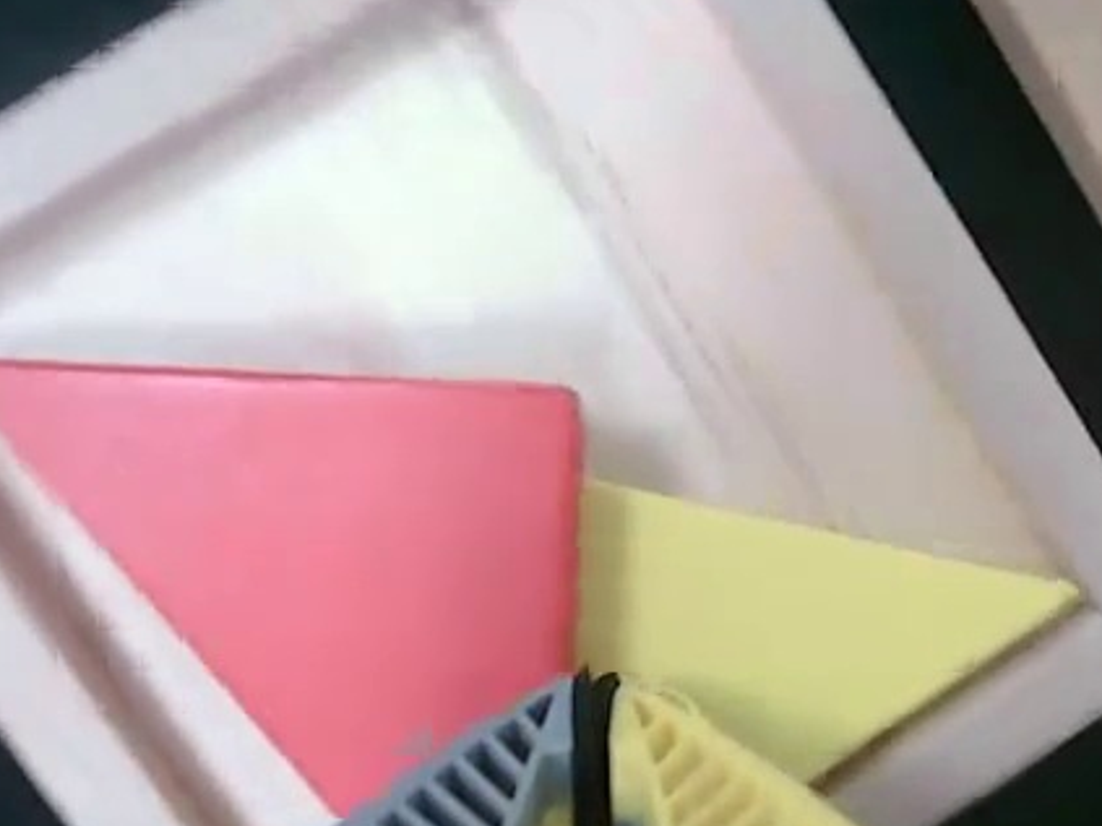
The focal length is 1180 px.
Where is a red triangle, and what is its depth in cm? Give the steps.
Pixel: (355, 545)
Edge pixels: (255, 721), (271, 375)
Apparent size = √((271 - 255)² + (721 - 375)²) = 346 px
Real size ≈ 4.0 cm
Distance = focal length · real size / apparent size = 1180 · 4.0 / 346 = 13.6 cm
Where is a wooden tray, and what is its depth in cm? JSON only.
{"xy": [597, 157], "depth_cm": 14.3}
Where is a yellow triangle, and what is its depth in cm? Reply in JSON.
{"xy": [806, 639], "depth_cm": 14.3}
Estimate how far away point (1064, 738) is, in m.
0.149
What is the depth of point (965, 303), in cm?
14.1
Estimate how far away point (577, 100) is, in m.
0.142
